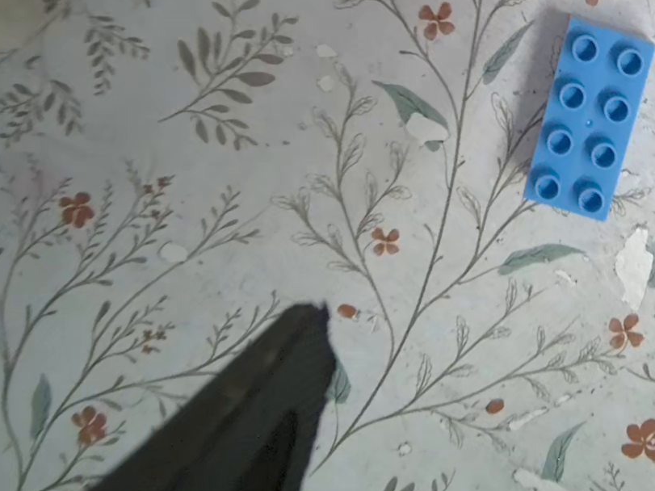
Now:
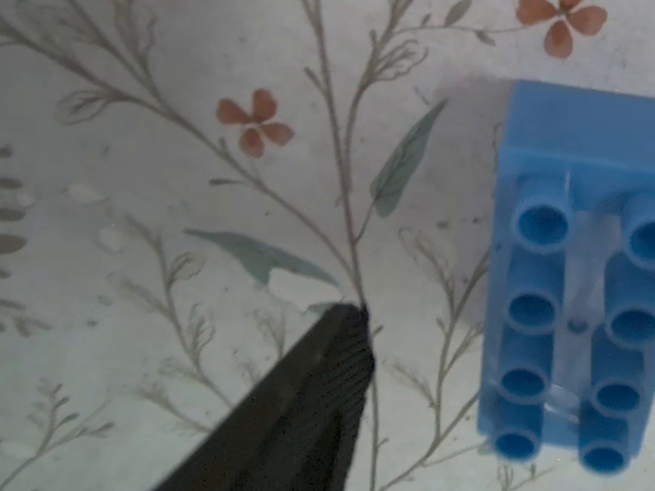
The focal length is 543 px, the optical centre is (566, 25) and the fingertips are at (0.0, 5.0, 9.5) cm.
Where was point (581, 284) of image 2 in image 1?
[588, 116]
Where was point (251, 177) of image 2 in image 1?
[423, 51]
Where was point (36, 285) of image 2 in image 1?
[264, 111]
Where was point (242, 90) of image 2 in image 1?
[436, 2]
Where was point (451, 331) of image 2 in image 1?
[504, 167]
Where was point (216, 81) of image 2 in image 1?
out of view
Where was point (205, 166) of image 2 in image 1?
[400, 42]
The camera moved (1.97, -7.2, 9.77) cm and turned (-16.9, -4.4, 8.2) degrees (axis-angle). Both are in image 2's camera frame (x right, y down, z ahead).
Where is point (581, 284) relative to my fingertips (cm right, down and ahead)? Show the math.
In image 1: (588, 116)
Lens distortion: small
Without the rotation = (588, 116) rotated by (16.9, 4.4, -8.2) degrees = (631, -52)
Disparity in y = -52 - 284 = -336 px
Pixels from centre = -52 - 25 = -77 px
Depth = (focal length * move down - pixels from centre * move ahead) / disparity = (543 * (-7.2) - (-77) * 9.77) / (-336) = (-3909.6 - (-752.29)) / (-336) = -3157.31 / (-336) = 9.4 cm
Right of the camera ~ 0.3 cm
Down from the camera ~ 4.2 cm
Offset = (right, down, depth) - fingertips = (0.3, 4.2, 9.4) - (0.0, 5.0, 9.5) = (0.3, -0.8, -0.1) cm
If I closed now, would that point be between the fingertips? yes
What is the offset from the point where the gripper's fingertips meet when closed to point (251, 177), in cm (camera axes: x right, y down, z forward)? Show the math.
In image 1: (423, 51)
Lens distortion: small
Without the rotation = (423, 51) rotated by (16.9, 4.4, -8.2) degrees = (458, -93)
Disparity in y = -93 - 177 = -270 px
Pixels from centre = -93 - 25 = -118 px
Depth = (focal length * move down - pixels from centre * move ahead) / disparity = (543 * (-7.2) - (-118) * 9.77) / (-270) = (-3909.6 - (-1152.86)) / (-270) = -2756.74 / (-270) = 10.2 cm
Right of the camera ~ -5.9 cm
Down from the camera ~ 2.7 cm
Offset = (right, down, depth) - fingertips = (-5.9, 2.7, 10.2) - (0.0, 5.0, 9.5) = (-5.9, -2.3, 0.7) cm
If I closed now, would that point be between the fingertips? no
